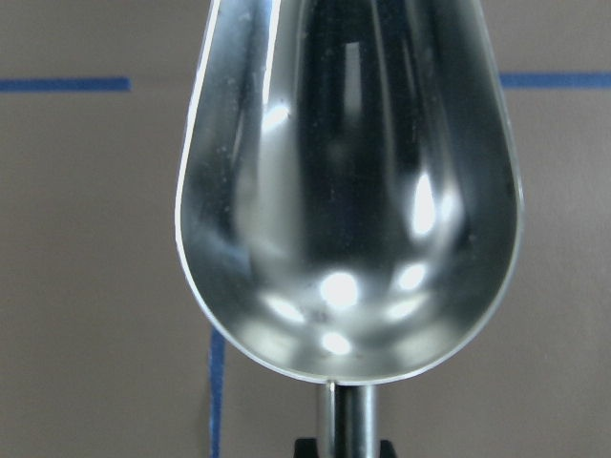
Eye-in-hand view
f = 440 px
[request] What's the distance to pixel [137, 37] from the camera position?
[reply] About 32.2 cm.
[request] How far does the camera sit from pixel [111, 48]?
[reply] 32.4 cm or so.
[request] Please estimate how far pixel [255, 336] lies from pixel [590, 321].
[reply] I get 23.0 cm.
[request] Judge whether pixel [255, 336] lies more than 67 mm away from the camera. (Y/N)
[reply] Y
